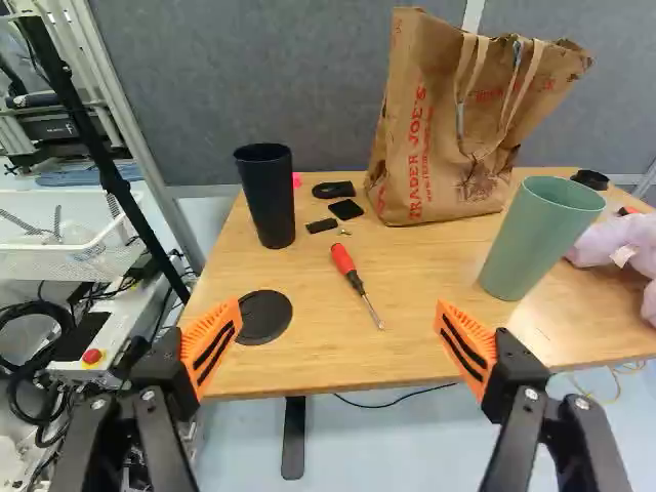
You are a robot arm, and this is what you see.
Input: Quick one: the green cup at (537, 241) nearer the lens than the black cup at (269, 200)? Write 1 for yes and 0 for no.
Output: 1
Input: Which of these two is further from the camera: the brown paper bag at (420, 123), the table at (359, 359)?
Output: brown paper bag
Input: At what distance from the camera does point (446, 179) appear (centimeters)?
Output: 49.3
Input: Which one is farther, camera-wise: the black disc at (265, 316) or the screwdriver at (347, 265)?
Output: screwdriver
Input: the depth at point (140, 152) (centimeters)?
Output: 68.6
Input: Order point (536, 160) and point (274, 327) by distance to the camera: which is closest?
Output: point (274, 327)
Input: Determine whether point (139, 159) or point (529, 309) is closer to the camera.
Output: point (529, 309)
